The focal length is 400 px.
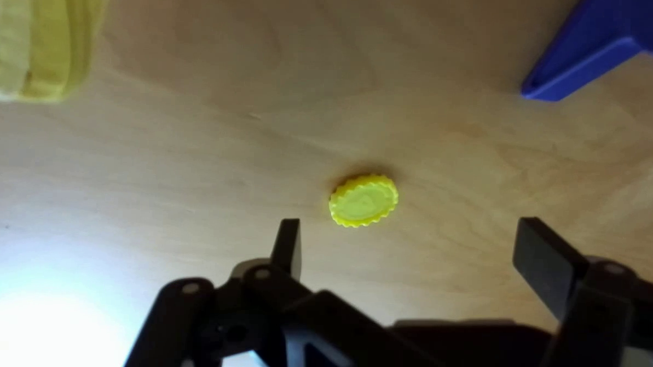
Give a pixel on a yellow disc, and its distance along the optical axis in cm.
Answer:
(363,201), 17.7 cm

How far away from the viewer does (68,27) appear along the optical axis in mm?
66

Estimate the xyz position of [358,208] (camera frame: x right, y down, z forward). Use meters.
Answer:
(0.015, 0.011, 0.181)

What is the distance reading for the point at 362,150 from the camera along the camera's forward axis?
16.0cm

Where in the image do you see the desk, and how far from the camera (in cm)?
[212,163], 14.7 cm

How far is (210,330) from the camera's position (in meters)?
0.11

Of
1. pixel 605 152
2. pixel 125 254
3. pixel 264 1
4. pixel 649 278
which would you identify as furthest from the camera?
pixel 649 278

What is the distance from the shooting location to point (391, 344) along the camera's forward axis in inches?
3.08

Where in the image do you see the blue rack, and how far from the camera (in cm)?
[601, 43], 12.4 cm

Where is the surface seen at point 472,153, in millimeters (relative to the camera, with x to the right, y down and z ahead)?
(66, -13, 179)

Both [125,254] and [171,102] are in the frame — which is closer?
[171,102]

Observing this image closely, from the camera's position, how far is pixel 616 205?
0.842 ft

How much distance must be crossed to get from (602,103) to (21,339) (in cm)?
30.0

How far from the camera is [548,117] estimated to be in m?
0.17

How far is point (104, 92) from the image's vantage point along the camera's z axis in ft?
0.38

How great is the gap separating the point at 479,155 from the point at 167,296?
5.55 inches

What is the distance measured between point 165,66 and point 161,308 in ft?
0.21

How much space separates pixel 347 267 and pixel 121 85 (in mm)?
157

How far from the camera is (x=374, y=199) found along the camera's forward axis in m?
0.18

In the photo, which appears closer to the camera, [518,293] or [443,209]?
[443,209]
